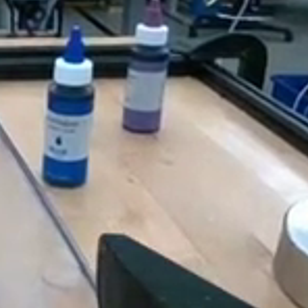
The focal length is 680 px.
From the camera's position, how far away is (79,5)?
283.3cm

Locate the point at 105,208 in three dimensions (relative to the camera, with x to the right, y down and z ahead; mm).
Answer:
(-36, 39, 488)

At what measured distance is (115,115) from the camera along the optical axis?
66.7 cm

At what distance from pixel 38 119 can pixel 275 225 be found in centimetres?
24.3

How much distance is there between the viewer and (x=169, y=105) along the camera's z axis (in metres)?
0.709

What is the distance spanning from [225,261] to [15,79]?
0.378m

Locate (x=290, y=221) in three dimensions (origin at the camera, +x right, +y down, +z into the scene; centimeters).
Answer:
(7.6, 4.0, 43.6)

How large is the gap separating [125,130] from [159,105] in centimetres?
3.7

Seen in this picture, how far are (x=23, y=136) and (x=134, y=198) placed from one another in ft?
0.450

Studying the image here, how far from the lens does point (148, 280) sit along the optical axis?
90 mm

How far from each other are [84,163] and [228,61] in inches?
13.63

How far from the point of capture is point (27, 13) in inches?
90.07

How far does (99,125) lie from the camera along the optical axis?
2.075ft

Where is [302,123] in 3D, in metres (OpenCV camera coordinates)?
(0.124, -0.027, 0.651)

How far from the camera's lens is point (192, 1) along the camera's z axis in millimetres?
3550

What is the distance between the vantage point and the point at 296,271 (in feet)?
1.357

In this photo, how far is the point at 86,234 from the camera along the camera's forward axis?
0.451 m
